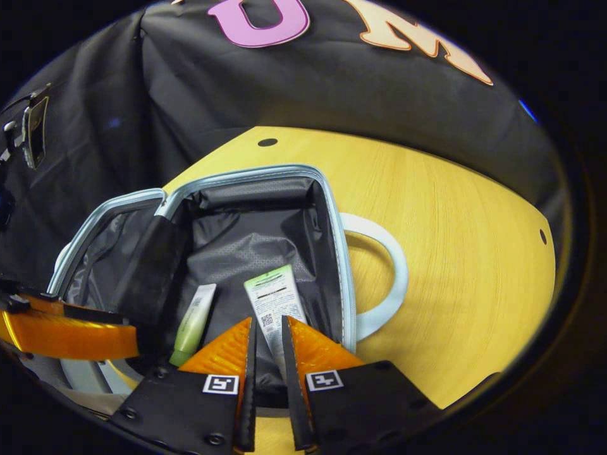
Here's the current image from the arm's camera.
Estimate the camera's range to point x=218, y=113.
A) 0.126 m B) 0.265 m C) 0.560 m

C)

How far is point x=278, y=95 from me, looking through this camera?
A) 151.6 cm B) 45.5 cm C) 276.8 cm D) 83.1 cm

B)

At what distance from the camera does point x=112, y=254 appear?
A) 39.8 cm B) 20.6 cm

B)

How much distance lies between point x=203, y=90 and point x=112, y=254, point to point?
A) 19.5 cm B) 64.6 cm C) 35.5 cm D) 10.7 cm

B)

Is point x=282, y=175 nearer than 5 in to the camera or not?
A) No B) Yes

A)

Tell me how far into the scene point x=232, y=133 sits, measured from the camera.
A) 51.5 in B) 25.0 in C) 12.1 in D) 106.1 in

B)

